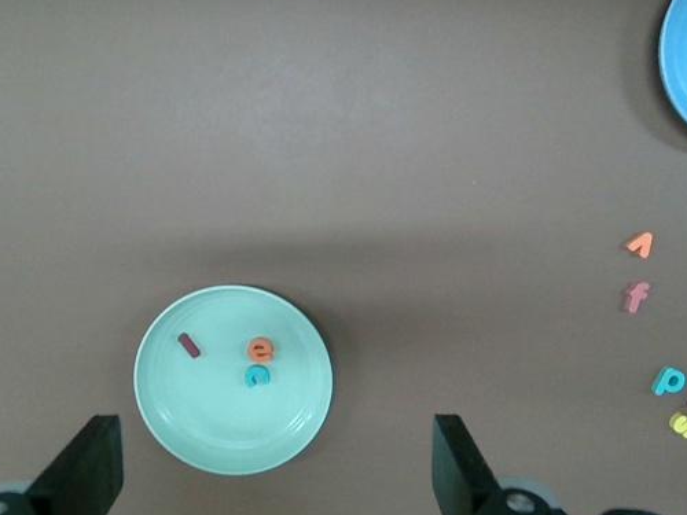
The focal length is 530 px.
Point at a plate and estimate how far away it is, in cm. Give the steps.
Pixel: (220, 425)
Edge pixels: (133, 380), (331, 380)
Span in pixels = 331 - 133 = 198 px
Actual span: about 19.7 cm
Distance = focal length * actual span / span in pixels = 530 * 19.7 / 198 = 52.7 cm
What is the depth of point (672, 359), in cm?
55.2
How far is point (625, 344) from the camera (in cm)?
55.0
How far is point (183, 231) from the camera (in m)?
0.535
